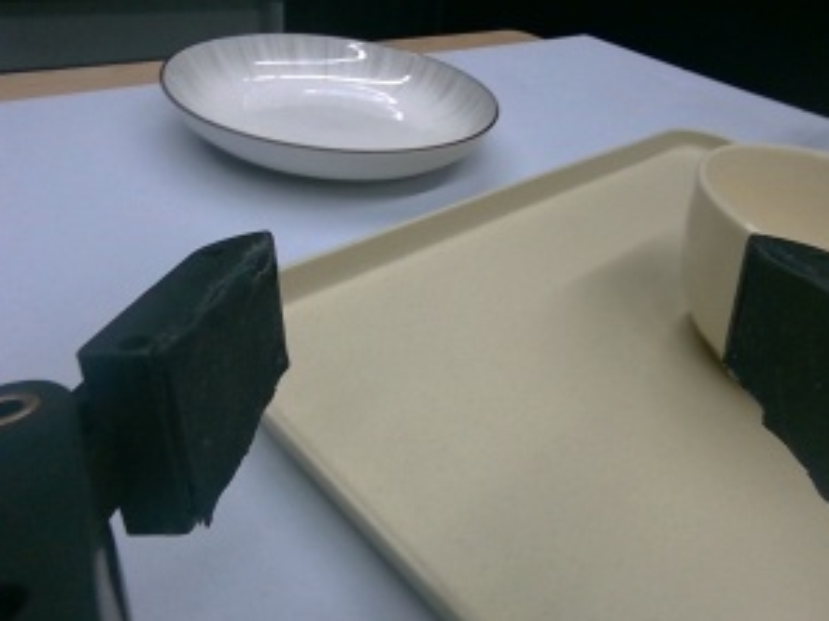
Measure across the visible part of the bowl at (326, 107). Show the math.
Real span ≈ 16.8 cm
Edge pixels: (167, 91), (493, 124)
Span in pixels = sqrt((493 - 167)^2 + (124 - 91)^2) = 328 px
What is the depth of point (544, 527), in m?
0.162
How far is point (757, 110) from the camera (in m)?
0.549
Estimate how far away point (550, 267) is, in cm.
27.0
